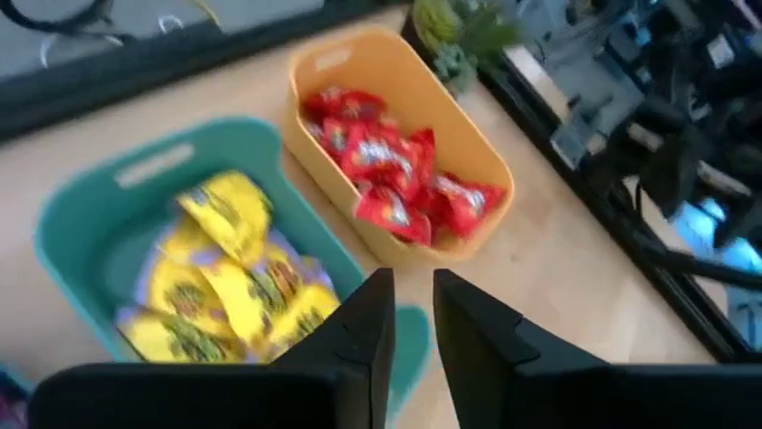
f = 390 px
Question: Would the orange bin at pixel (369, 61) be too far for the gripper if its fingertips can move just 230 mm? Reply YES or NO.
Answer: YES

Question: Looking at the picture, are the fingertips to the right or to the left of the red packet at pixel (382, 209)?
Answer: Right

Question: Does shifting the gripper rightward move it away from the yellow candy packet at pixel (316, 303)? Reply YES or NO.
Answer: YES

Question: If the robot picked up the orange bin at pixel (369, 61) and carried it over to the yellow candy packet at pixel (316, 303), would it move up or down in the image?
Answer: Down

